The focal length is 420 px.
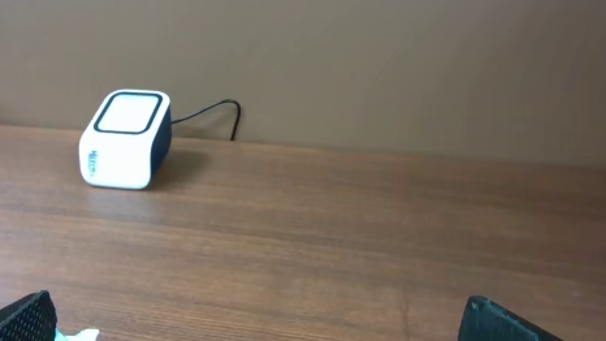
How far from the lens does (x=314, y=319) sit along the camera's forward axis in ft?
1.094

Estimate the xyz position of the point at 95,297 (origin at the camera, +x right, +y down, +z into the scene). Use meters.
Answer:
(-0.171, 0.105, 0.333)

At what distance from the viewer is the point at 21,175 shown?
0.496 metres

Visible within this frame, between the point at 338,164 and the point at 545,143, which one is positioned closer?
the point at 338,164

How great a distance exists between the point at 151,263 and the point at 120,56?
0.349 m

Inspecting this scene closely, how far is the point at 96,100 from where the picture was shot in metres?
0.615

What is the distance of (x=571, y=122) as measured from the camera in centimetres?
59.5

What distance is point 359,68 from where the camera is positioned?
574 mm

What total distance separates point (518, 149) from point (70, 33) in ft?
2.144

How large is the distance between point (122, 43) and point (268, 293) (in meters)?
0.424

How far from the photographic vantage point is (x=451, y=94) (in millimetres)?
584

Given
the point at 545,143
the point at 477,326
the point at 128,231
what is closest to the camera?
the point at 477,326

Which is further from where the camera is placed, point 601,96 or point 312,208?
point 601,96

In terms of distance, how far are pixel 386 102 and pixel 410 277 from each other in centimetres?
28.3

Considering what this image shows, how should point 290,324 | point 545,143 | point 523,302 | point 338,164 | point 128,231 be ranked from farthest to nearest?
point 545,143 → point 338,164 → point 128,231 → point 523,302 → point 290,324

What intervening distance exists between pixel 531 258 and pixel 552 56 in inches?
10.98

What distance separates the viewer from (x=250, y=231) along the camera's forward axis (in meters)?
0.430

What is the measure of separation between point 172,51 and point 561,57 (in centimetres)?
50.5

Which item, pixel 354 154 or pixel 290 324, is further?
pixel 354 154

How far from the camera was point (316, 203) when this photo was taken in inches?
19.04

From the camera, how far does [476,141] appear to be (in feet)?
2.014

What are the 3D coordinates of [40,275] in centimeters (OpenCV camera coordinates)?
(-23.1, 9.3, 35.0)

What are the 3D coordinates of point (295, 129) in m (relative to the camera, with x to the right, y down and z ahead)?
(-0.012, -0.060, 0.619)
